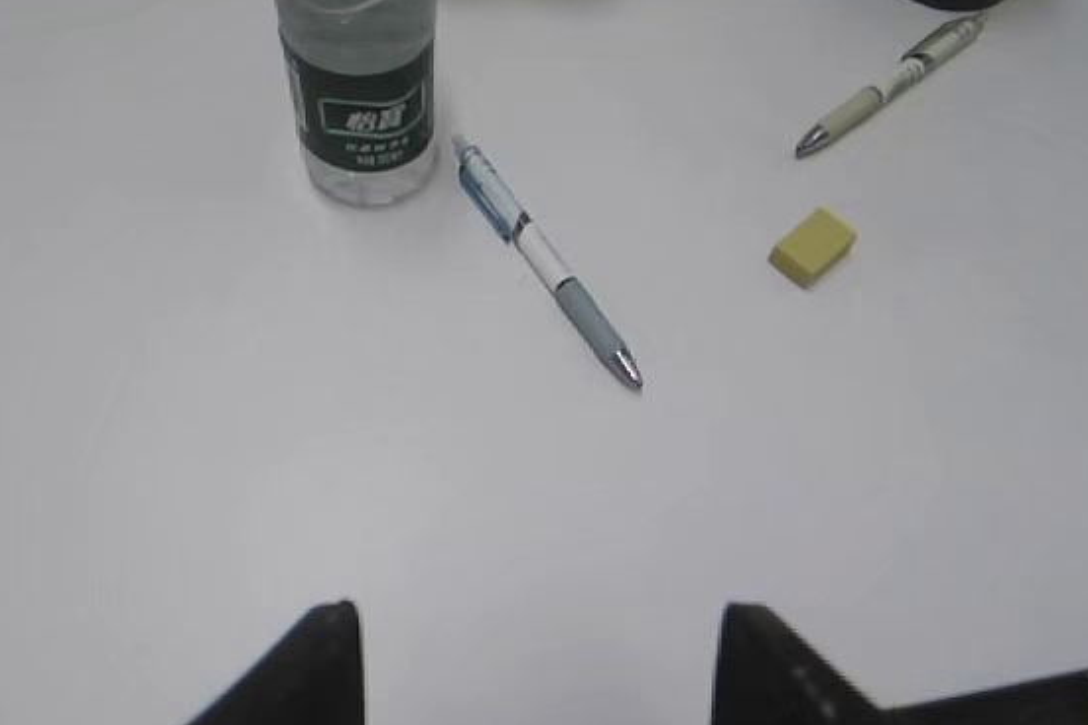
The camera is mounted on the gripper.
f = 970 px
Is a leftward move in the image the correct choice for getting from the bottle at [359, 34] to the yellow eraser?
no

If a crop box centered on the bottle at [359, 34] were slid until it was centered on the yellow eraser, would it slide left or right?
right

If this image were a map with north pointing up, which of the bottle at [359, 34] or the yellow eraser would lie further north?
the bottle

